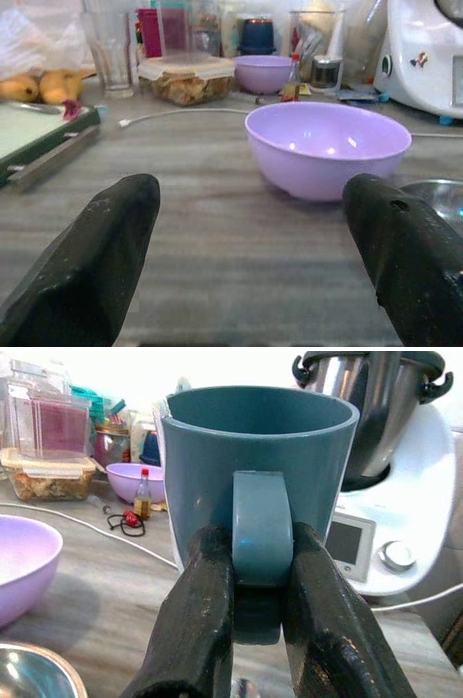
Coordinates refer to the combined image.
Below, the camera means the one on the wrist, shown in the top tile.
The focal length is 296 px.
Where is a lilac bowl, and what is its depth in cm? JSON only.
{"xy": [326, 148], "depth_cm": 30.4}
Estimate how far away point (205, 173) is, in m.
0.307
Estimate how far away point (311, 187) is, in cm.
22.7
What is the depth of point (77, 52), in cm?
51.0
